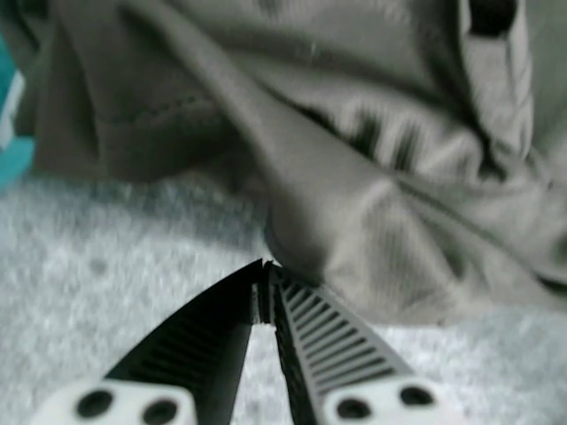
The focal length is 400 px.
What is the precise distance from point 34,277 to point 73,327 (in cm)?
2.1

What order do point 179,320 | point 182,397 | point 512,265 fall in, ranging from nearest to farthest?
point 182,397 < point 179,320 < point 512,265

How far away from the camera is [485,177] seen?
0.399 ft

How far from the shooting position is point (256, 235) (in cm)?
13.1

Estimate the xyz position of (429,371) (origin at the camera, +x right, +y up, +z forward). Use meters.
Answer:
(0.052, -0.057, 0.144)

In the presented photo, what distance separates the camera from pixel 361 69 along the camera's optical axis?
0.371 ft

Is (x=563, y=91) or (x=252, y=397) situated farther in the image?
(x=252, y=397)

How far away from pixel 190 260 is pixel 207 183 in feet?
0.09

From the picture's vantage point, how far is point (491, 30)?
0.11 m

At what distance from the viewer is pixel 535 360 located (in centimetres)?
14.2

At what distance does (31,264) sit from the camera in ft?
0.44

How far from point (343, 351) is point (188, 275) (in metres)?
0.07

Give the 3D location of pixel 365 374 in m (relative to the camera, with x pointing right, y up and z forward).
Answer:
(0.017, -0.032, 0.081)

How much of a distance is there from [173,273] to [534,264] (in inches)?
4.69

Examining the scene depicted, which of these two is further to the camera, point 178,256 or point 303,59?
point 178,256

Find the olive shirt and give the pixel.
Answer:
(354, 203)

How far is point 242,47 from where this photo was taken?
112 millimetres

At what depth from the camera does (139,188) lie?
0.418ft
